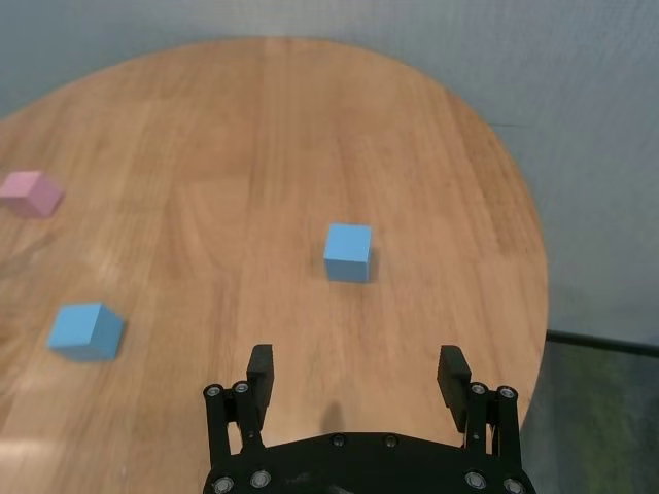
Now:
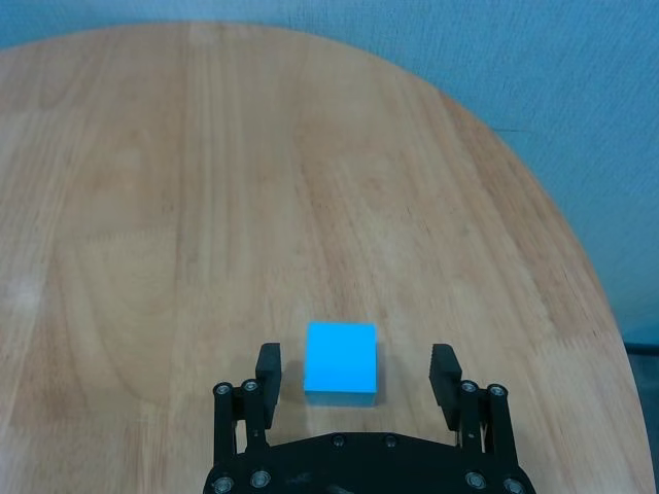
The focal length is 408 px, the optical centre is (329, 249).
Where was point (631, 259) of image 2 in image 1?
[646, 253]
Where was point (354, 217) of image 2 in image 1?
[371, 172]
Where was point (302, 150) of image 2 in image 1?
[339, 128]
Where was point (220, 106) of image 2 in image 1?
[284, 97]
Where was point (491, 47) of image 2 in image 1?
[498, 57]
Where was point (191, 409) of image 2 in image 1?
[254, 277]
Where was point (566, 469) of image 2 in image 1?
[489, 324]
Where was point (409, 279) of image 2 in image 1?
[403, 211]
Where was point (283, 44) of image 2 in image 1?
[333, 54]
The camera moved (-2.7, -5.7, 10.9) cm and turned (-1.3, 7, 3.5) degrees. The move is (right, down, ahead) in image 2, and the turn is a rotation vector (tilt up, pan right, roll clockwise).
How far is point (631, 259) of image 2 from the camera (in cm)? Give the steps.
Match in image 1: (646, 253)
Lens distortion: small
Corrected for the turn = (646, 253) rotated by (1.3, -7, -3.5) degrees = (572, 227)
Shift in x = 572 − 631 = -59 px
Pixels from centre = 572 − 329 = 243 px
Depth = (focal length × move right − pixels from centre × move ahead) ÷ shift = (408 × (-2.7) − 243 × 10.9) ÷ (-59) = (-1101.6 − 2648.7) ÷ (-59) = -3750.3 ÷ (-59) = 63.6 cm
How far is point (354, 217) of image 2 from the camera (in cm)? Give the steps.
Match in image 1: (371, 172)
Lens distortion: small
Corrected for the turn = (371, 172) rotated by (1.3, -7, -3.5) degrees = (316, 162)
Shift in y = 162 − 217 = -55 px
Pixels from centre = 162 − 249 = -87 px
Depth = (focal length × move down − pixels from centre × move ahead) ÷ shift = (408 × (-5.7) − (-87) × 10.9) ÷ (-55) = (-2325.6 − (-948.3)) ÷ (-55) = -1377.3 ÷ (-55) = 25.0 cm
